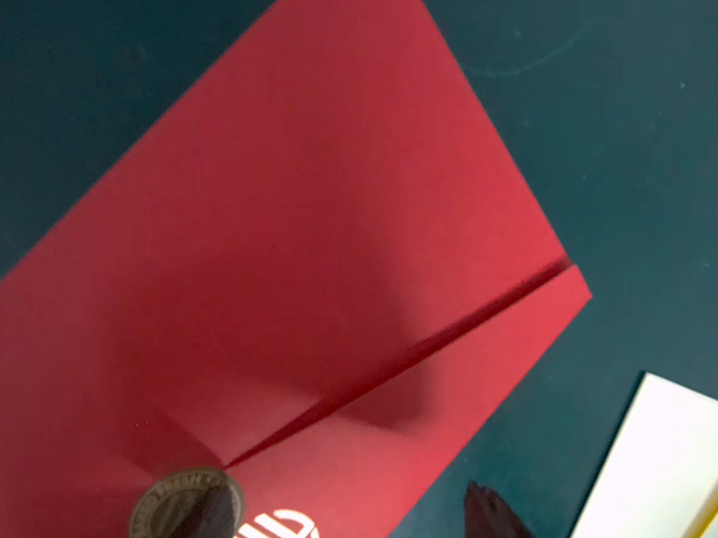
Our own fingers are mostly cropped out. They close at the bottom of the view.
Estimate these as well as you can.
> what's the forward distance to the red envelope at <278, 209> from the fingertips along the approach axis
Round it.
About 2 centimeters
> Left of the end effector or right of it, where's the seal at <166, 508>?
Left
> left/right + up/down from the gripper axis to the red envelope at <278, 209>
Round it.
2 centimeters to the left, then 6 centimeters up
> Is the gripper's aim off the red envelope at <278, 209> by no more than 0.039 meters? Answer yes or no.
No
